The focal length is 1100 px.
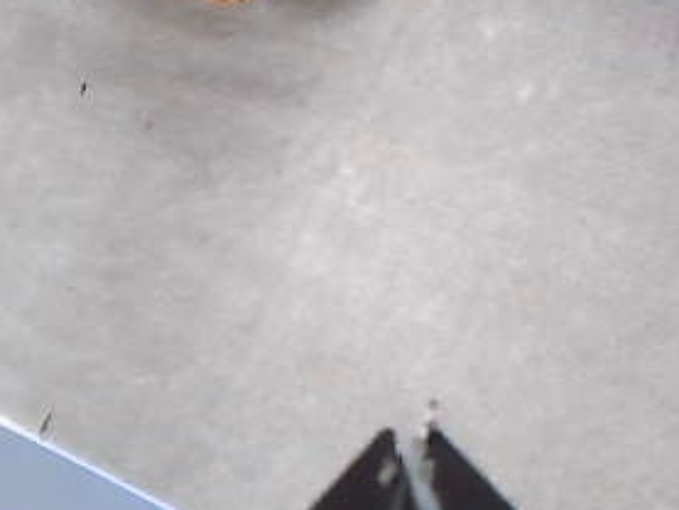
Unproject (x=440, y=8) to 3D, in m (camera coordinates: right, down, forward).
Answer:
(0.043, -0.106, 0.473)

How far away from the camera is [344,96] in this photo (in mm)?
479

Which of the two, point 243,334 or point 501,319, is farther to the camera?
point 243,334

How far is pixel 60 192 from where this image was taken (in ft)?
1.71

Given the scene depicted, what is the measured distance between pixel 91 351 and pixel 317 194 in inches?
4.78

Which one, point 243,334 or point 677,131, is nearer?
point 677,131

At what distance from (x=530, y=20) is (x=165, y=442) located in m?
0.23

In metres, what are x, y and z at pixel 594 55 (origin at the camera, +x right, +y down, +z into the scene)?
(0.103, -0.081, 0.442)

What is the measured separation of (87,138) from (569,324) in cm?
24.5

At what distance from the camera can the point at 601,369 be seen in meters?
0.41

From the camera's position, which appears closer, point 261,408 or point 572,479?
point 572,479

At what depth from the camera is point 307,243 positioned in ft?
1.53

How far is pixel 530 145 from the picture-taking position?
441 mm

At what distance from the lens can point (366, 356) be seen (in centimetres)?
44.4

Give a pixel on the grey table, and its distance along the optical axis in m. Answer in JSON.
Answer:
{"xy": [587, 297], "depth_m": 0.416}

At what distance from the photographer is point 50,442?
0.49 m

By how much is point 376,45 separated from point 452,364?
0.479 ft

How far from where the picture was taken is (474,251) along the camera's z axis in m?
0.44
